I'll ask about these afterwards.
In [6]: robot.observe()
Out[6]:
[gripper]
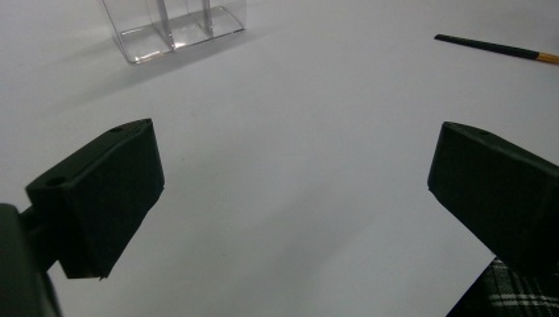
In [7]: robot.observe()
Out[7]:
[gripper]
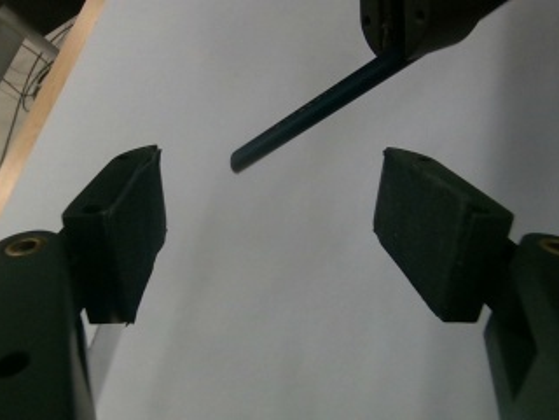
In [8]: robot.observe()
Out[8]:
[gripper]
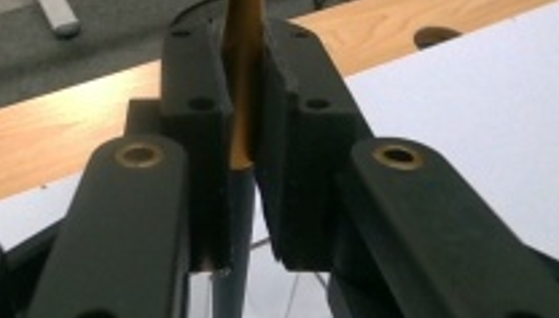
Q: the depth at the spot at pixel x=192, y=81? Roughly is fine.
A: approx. 0.09 meters
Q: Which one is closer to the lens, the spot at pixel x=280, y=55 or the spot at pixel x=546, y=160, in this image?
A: the spot at pixel x=280, y=55
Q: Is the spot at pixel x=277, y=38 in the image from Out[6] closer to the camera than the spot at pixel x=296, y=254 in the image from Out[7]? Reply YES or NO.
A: NO
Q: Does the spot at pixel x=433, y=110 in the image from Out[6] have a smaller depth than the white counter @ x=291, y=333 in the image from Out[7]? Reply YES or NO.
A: NO
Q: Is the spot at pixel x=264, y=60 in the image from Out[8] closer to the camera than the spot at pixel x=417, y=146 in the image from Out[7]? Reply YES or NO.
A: YES
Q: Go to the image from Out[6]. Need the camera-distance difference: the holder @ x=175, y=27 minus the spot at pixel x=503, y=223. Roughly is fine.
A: approx. 0.19 meters
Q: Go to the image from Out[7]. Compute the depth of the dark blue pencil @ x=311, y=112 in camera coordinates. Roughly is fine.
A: approx. 0.11 meters
